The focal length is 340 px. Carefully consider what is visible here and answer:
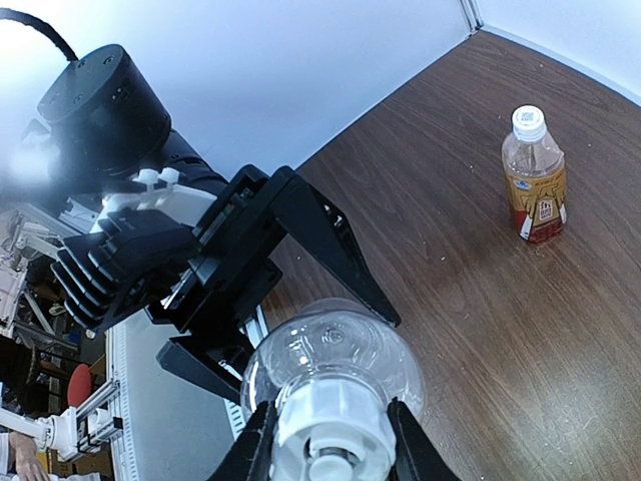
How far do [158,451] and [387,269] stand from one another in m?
0.575

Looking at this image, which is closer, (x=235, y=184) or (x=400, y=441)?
(x=400, y=441)

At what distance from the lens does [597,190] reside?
0.345 m

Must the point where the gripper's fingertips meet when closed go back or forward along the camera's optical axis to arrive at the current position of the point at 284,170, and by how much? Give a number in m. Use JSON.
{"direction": "forward", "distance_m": 0.055}

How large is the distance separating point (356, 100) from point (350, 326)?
0.668 metres

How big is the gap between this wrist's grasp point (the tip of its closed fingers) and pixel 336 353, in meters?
0.022

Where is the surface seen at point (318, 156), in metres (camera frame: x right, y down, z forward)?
(-0.013, -0.165, 0.677)

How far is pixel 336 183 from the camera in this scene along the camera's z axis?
0.612 meters

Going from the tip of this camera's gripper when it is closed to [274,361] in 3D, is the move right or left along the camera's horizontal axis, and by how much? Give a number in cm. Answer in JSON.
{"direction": "left", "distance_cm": 1.9}

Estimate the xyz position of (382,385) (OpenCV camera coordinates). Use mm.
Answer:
(18, 46, 99)

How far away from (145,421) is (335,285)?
0.529m

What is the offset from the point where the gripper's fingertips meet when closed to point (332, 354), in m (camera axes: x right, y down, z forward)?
(0.000, -0.017, 0.013)

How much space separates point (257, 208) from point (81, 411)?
103.5cm

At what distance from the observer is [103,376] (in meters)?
1.412

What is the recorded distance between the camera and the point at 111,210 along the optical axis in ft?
0.314

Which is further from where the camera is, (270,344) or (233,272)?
(233,272)

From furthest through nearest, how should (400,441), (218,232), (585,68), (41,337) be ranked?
1. (41,337)
2. (585,68)
3. (218,232)
4. (400,441)

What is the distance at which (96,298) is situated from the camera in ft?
0.265

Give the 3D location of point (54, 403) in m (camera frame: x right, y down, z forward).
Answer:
(-2.408, 1.465, 2.100)

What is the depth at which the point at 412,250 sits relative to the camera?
1.529ft

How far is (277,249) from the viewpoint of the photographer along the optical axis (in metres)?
0.615

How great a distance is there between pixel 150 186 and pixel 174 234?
23 millimetres

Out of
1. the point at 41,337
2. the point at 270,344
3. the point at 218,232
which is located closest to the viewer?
the point at 270,344

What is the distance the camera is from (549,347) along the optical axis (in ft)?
1.013

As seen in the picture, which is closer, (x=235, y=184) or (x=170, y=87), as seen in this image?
(x=235, y=184)

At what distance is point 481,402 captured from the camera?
32.4cm

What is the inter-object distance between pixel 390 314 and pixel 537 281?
301 mm
